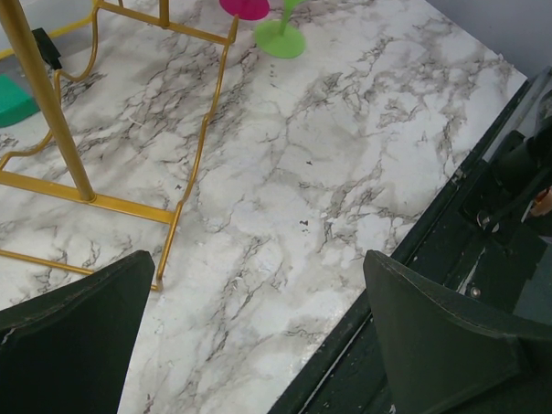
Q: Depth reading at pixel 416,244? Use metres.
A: 0.411 m.
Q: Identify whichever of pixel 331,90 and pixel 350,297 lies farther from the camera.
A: Pixel 331,90.
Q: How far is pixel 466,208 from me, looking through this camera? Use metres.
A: 0.445 m.
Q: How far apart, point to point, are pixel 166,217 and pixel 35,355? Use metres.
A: 0.235 m.
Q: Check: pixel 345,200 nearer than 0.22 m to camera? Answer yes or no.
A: No.
